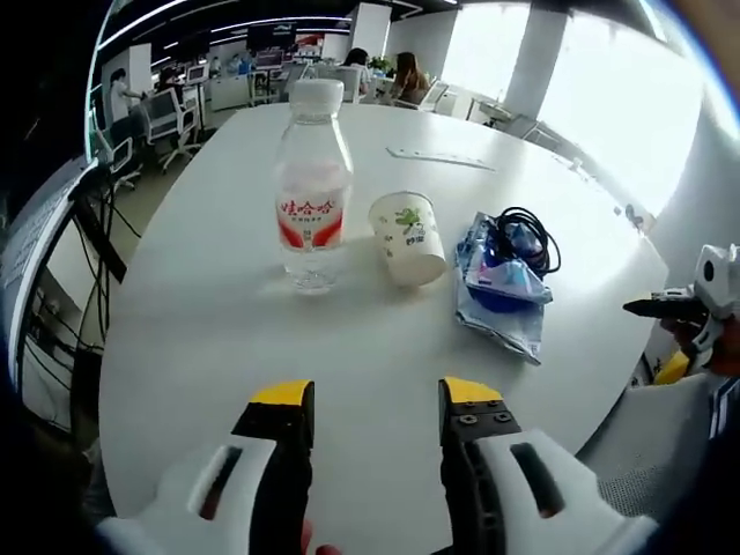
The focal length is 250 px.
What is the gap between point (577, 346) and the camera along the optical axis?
0.726ft

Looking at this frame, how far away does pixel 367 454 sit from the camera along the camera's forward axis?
0.137 metres

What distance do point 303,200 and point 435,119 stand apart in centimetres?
93.7

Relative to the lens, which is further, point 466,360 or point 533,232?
point 533,232

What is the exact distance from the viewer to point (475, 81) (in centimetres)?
261.7

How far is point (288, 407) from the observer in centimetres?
8.1

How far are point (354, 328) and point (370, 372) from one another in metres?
0.041

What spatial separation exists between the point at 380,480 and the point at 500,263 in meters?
0.240

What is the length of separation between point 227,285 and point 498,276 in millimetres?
266

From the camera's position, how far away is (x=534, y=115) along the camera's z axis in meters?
1.929

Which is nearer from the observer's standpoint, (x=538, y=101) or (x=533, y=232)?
(x=533, y=232)

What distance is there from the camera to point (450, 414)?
0.070m

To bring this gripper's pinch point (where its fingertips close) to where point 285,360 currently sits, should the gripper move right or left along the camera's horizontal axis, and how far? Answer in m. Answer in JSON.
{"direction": "left", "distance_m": 0.070}

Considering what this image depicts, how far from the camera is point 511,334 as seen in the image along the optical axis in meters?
0.211

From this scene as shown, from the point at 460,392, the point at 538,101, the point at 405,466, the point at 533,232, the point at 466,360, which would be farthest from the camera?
the point at 538,101

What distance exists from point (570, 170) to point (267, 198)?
5.097 feet

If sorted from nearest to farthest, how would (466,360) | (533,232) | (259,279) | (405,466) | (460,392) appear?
(460,392) < (405,466) < (466,360) < (259,279) < (533,232)

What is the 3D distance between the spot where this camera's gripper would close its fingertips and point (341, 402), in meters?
0.061

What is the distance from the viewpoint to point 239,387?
151 mm

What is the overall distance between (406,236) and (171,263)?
266mm

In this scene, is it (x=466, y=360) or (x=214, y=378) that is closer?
(x=214, y=378)

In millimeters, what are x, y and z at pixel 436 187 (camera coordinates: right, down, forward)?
(102, -151, 393)

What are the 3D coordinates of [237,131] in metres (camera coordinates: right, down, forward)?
(-0.380, -0.393, 0.497)

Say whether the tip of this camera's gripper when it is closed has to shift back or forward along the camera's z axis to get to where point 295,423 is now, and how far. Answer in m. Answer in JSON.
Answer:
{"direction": "back", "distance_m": 0.052}

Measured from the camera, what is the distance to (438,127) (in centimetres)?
72.2

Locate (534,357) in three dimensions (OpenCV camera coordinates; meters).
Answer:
(0.150, 0.078, 0.187)

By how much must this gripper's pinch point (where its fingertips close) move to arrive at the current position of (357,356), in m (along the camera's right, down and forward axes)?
(-0.013, 0.014, 0.063)
